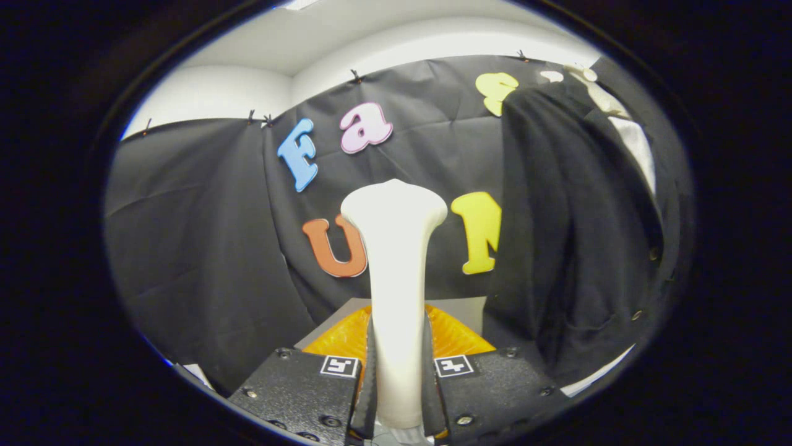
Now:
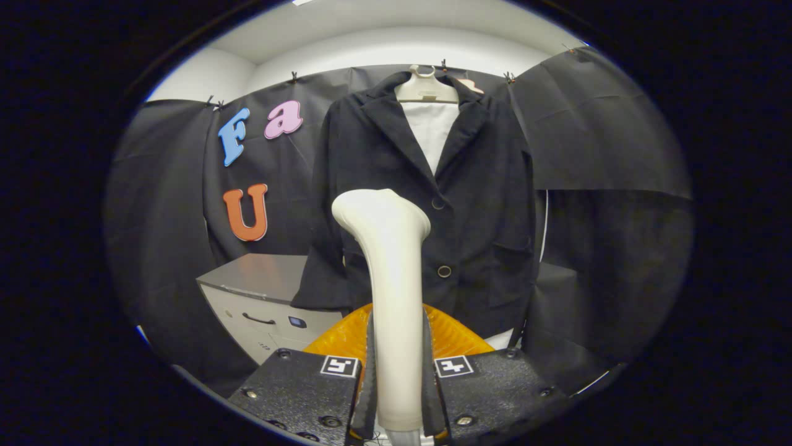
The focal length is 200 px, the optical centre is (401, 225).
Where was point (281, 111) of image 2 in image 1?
[356, 118]
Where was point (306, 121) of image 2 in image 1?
[397, 127]
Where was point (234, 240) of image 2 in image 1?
[324, 276]
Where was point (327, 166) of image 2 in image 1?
[554, 207]
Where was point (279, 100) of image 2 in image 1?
[347, 104]
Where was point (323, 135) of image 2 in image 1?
[525, 152]
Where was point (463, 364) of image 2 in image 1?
on the gripper
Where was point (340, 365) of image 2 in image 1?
on the gripper
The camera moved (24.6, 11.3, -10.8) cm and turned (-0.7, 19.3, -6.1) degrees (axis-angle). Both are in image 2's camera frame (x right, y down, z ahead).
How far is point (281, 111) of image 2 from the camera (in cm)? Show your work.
Match in image 1: (356, 118)
Lens distortion: too large to triangulate
Depth by eye ~ 64.8 cm
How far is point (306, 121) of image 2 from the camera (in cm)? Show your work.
Match in image 1: (397, 127)
Lens distortion: too large to triangulate
Depth by eye ~ 67.6 cm
